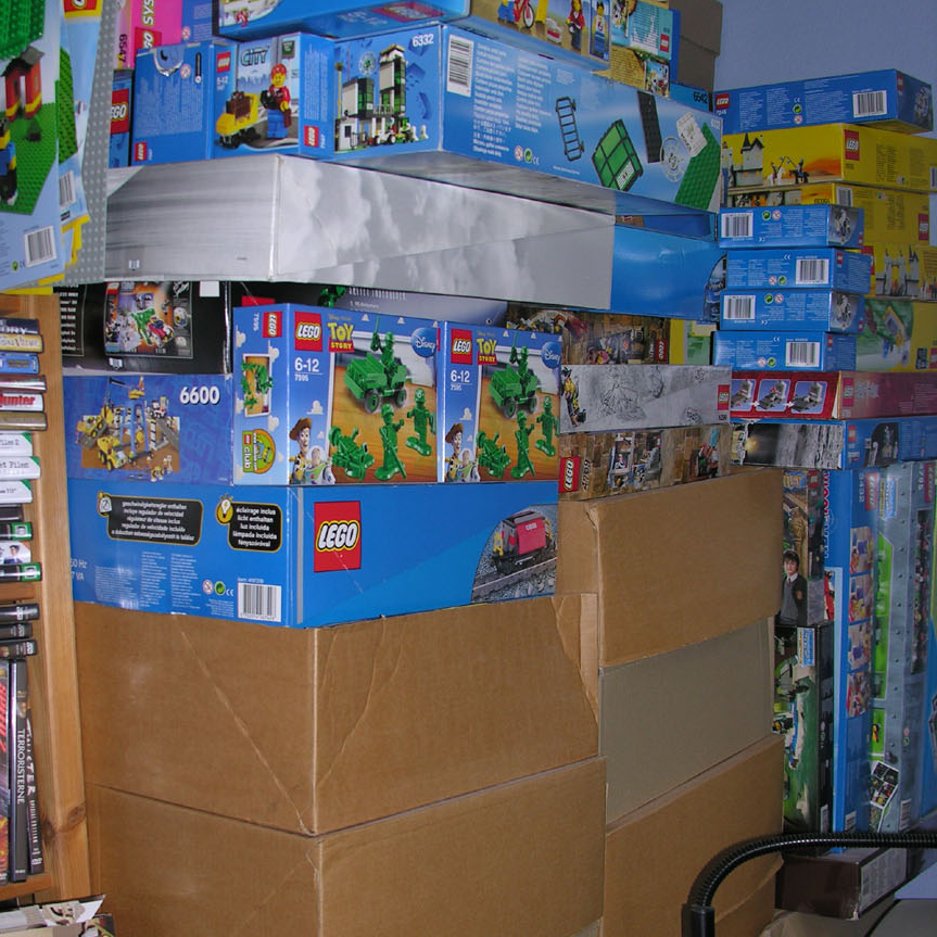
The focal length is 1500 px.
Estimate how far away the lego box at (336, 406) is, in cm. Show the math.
Edges: (233, 394), (438, 394)
True span ≈ 17.2 cm
Span in pixels = 438 − 233 = 205 px
Depth = focal length × true span ÷ span in pixels = 1500 × 17.2 ÷ 205 = 125.9 cm
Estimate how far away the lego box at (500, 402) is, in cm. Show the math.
Edges: (500, 327), (500, 482)
True span ≈ 14.5 cm
Span in pixels = 482 − 327 = 155 px
Depth = focal length × true span ÷ span in pixels = 1500 × 14.5 ÷ 155 = 140.3 cm
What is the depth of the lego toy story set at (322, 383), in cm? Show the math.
Edges: (232, 394), (437, 394)
True span ≈ 17.2 cm
Span in pixels = 437 − 232 = 205 px
Depth = focal length × true span ÷ span in pixels = 1500 × 17.2 ÷ 205 = 125.9 cm
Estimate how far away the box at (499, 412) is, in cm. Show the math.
Edges: (499, 327), (499, 482)
True span ≈ 14.5 cm
Span in pixels = 482 − 327 = 155 px
Depth = focal length × true span ÷ span in pixels = 1500 × 14.5 ÷ 155 = 140.3 cm
